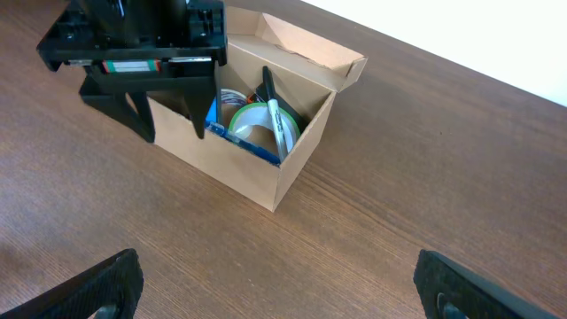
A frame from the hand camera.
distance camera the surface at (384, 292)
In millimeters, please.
Around 318 millimetres

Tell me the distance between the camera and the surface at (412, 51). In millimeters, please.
Around 583 millimetres

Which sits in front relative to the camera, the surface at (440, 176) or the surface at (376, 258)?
The surface at (376, 258)

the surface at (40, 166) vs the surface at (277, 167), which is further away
The surface at (40, 166)

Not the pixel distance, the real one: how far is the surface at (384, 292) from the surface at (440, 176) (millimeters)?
Around 194 millimetres

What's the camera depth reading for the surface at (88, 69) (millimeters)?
Around 170 millimetres

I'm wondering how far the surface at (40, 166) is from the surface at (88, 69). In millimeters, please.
Around 281 millimetres

